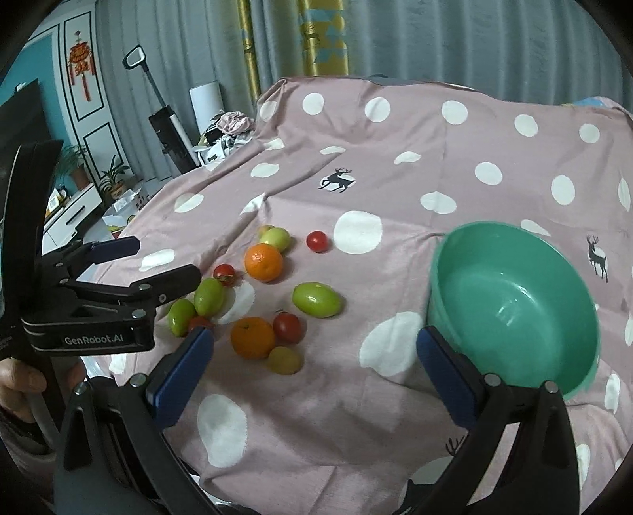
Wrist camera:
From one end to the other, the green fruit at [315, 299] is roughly 0.052 m.
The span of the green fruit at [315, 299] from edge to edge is 0.034 m.
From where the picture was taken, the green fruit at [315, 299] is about 0.239 m away.
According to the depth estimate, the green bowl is 0.224 m from the camera.
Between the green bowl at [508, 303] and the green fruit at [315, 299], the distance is 0.235 m.
